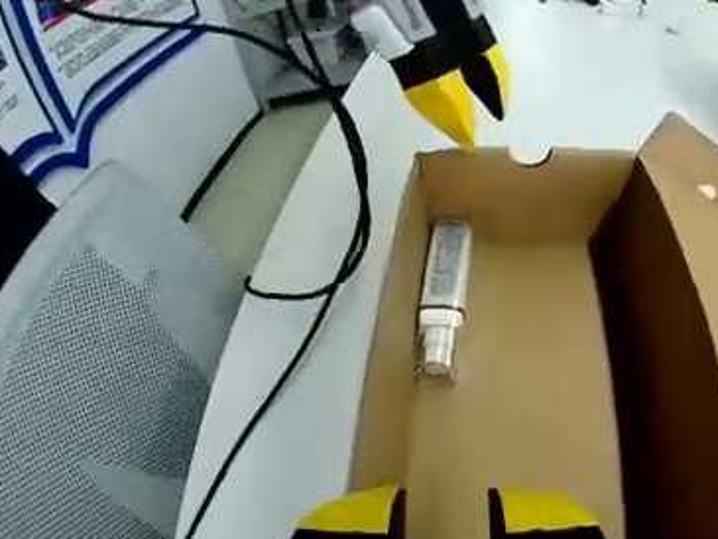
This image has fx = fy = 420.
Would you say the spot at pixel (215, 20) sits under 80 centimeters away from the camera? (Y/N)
N.
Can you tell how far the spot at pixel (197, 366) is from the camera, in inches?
13 inches.
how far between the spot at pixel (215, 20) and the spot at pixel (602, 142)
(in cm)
217 centimeters.
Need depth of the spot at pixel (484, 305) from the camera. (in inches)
11 inches.
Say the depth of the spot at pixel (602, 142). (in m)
0.37 meters.
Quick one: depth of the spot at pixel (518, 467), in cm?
20 centimeters.
